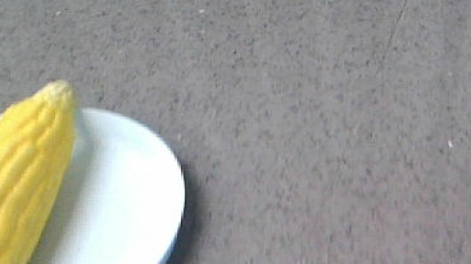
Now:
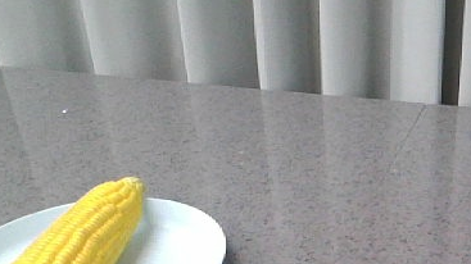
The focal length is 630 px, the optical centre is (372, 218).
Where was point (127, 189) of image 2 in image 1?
[50, 110]
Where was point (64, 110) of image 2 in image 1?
out of view
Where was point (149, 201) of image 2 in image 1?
[84, 113]
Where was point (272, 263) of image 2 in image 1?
[247, 201]
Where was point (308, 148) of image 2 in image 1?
[289, 2]
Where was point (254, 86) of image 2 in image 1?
out of view
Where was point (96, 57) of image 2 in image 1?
out of view
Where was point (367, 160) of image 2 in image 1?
[364, 24]
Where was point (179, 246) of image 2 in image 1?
[129, 178]
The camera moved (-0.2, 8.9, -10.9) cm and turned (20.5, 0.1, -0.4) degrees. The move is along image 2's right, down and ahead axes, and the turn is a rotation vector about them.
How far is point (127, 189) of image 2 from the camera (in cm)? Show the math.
Same point in image 1: (50, 110)
Lens distortion: small
Corrected for the turn = (50, 110) rotated by (-20.5, -0.1, 0.4) degrees = (48, 336)
Shift in y = 336 − 189 = 147 px
Pixels from centre = 336 − 218 = 118 px
Depth = (focal length × move down − pixels from centre × move ahead) / shift = (630 × 8.9 − 118 × (-10.9)) / 147 = (5607 − (-1286.2)) / 147 = 6893.2 / 147 = 46.9 cm
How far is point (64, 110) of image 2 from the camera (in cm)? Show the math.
Same point in image 1: out of view, so can't triangulate
Estimated depth ≈ 75.6 cm
